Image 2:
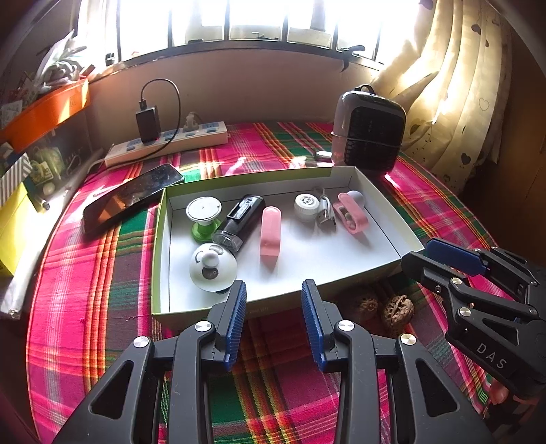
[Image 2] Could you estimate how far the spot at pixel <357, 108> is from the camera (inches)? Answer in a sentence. The camera is separated from the spot at pixel <357, 108> by 9.3 inches.
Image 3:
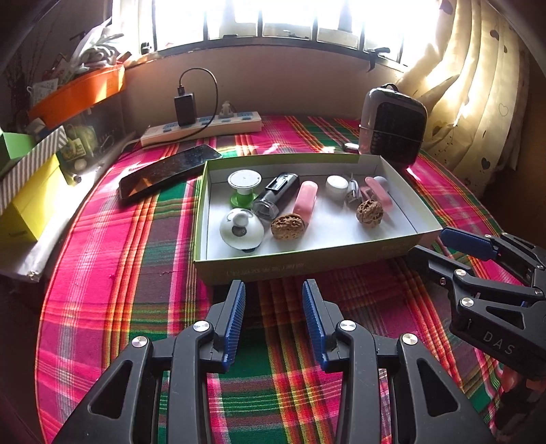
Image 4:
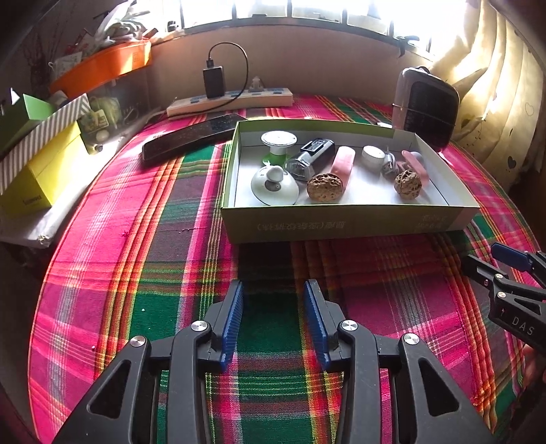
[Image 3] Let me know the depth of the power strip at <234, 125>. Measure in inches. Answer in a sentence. Along the camera's viewing axis, the power strip at <234, 125> is 14.5 inches out.
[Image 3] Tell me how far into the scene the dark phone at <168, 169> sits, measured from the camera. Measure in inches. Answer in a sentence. The z-distance from the camera to the dark phone at <168, 169> is 10.5 inches.
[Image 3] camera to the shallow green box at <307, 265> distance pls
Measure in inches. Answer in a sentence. The shallow green box at <307, 265> appears at a camera distance of 6.5 inches.
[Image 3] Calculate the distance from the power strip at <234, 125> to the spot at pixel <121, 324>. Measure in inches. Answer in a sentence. A string stretched from the power strip at <234, 125> to the spot at pixel <121, 324> would measure 14.8 inches.
